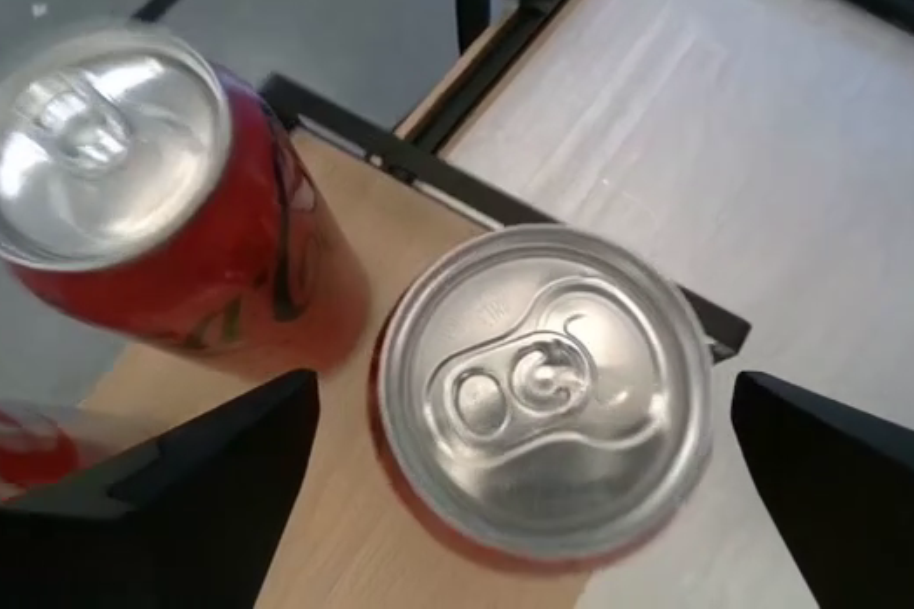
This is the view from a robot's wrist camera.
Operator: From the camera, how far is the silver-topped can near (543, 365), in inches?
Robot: About 3.4 in.
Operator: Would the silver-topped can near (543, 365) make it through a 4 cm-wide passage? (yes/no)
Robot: no
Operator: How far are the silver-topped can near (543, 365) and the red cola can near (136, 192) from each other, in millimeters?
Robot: Around 80 mm.
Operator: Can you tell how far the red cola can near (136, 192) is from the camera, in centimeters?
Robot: Depth: 10.4 cm.
